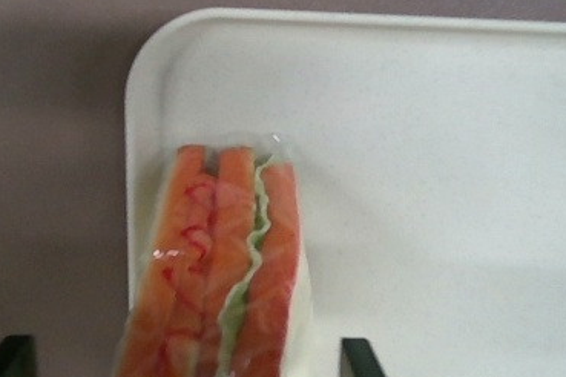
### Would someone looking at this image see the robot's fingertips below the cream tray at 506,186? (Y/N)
Y.

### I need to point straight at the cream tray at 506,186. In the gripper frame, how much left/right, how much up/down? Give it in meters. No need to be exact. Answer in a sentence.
To line the gripper up with the cream tray at 506,186 in its own frame, it should move 0.11 meters right and 0.03 meters up.

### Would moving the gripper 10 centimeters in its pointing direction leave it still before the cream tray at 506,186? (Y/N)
N

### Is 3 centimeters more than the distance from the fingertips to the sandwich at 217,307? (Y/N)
Y

